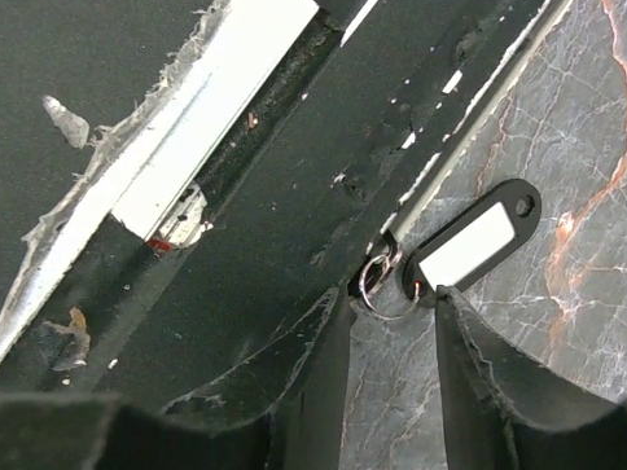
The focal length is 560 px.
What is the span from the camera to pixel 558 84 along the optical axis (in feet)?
0.50

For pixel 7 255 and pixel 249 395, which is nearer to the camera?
pixel 249 395

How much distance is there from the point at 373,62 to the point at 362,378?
8.7 cm

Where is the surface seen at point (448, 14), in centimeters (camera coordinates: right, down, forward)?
(3.5, -5.8, 14.2)

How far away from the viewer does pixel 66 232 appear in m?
0.13

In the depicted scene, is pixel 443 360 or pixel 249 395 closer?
pixel 249 395

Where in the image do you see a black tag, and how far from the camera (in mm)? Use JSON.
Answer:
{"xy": [473, 242], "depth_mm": 156}

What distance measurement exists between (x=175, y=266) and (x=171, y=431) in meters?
0.10

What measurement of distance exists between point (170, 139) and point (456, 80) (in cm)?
7.4

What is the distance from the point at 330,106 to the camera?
0.464 ft

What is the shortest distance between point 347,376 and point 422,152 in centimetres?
6.3

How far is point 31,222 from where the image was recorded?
132 millimetres

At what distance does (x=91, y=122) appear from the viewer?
0.425 feet

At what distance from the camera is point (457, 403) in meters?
0.09

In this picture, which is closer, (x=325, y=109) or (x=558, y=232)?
(x=325, y=109)

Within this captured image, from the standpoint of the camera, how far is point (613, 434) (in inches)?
1.29

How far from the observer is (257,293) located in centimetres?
14.8

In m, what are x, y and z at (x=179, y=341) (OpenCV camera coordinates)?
(-0.033, 0.026, 0.146)
